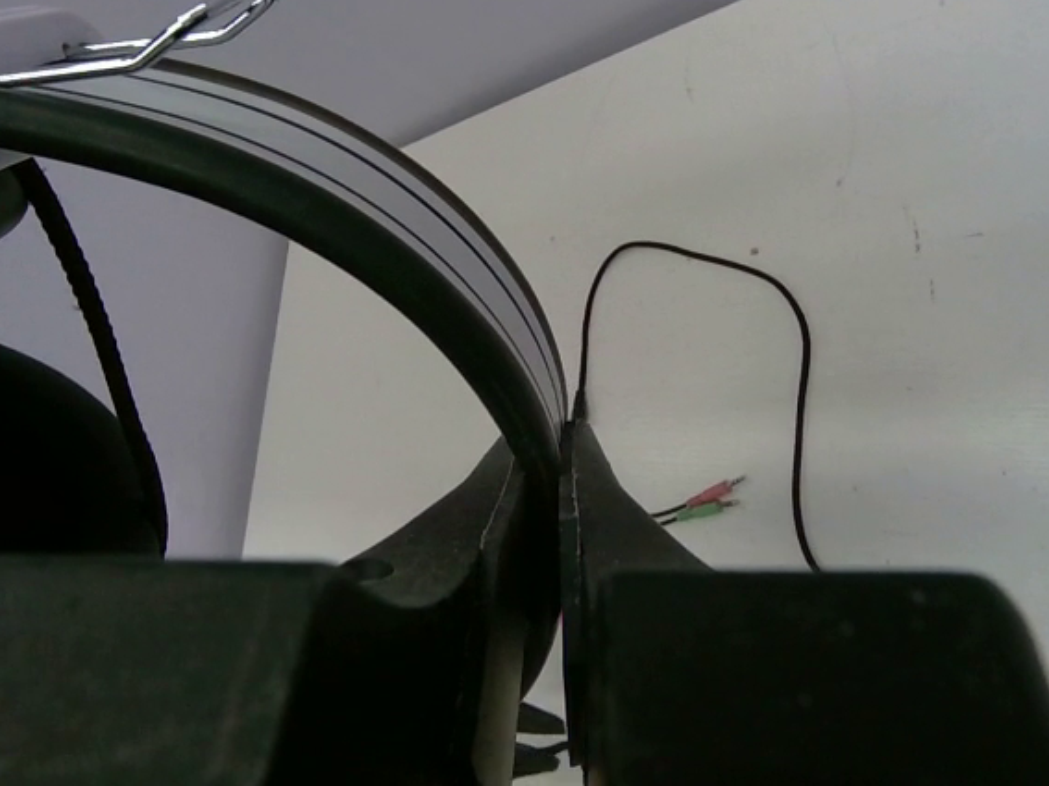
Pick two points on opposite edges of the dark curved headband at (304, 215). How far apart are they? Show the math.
Physical size ≈ 8.1 cm
Opposite edges: (84, 81), (561, 372)
Apparent size = √((561 - 84)² + (372 - 81)²) = 559 px
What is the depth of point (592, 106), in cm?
67.0
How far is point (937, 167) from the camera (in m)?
0.453
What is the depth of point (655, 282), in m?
0.581
